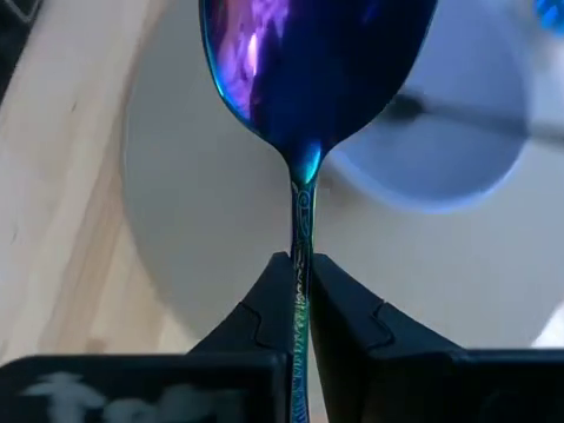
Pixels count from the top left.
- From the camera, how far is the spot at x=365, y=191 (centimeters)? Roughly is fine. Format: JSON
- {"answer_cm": 21}
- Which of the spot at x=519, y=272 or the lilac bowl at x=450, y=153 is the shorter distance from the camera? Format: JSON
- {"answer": "lilac bowl at x=450, y=153"}
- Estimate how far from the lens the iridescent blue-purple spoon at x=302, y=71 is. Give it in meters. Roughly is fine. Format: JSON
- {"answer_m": 0.10}
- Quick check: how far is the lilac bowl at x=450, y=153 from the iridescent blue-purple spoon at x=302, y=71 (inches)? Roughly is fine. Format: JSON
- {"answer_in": 7}
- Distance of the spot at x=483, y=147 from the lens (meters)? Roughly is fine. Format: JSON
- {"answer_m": 0.25}
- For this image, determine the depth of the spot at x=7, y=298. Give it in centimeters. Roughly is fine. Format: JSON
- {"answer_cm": 24}
